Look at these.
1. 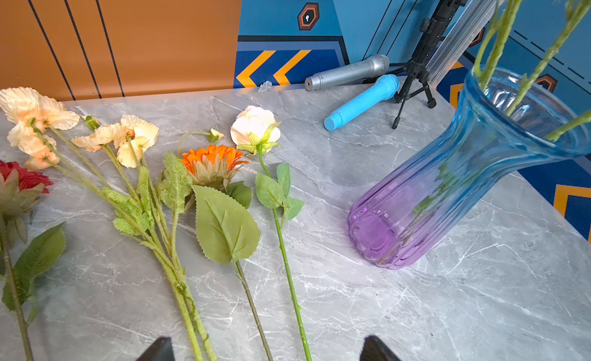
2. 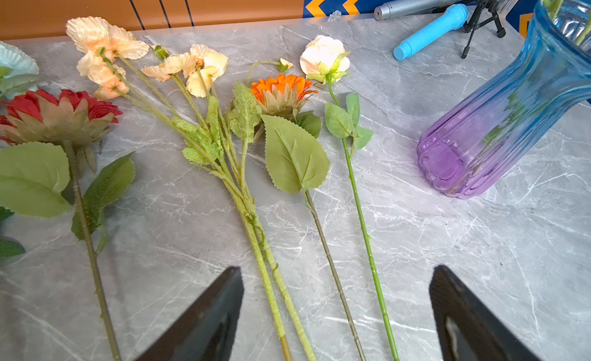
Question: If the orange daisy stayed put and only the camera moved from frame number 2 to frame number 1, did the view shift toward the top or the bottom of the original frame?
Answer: the top

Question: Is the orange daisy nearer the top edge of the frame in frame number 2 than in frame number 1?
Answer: yes

